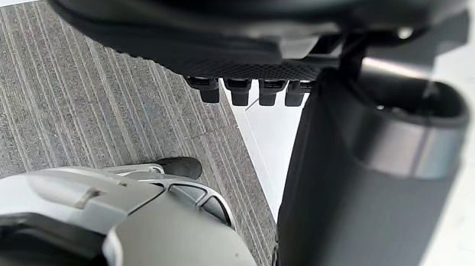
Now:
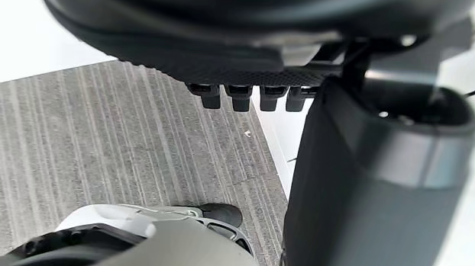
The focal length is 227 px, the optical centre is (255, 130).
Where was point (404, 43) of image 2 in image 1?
moved
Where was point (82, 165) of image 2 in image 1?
[12, 119]
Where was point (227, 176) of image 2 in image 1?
[184, 130]
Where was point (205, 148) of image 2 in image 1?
[158, 100]
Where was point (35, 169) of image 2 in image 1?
out of view
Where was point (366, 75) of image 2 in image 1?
moved
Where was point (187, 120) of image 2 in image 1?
[136, 70]
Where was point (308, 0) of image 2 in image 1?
moved
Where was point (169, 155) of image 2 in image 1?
[116, 107]
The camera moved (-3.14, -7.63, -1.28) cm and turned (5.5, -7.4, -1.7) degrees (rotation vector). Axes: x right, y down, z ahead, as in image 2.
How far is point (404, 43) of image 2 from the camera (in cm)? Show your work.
Same point in image 1: it moved, so can't triangulate
Depth by eye ≈ 5.1 cm
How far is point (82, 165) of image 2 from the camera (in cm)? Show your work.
Same point in image 1: (12, 119)
Lens distortion: small
With the camera's turn undone = (12, 119) rotated by (-5.5, 7.4, 1.7) degrees = (68, 135)
Disparity in y = 135 - 165 = -30 px
Pixels from centre = 135 - 130 = 5 px
Depth = (focal length · move down - pixels from centre · move ahead) / disparity = (227 · (-7.63) - 5 · (-1.28)) / (-30) = (-1732.01 - (-6.4)) / (-30) = -1725.61 / (-30) = 57.5 cm
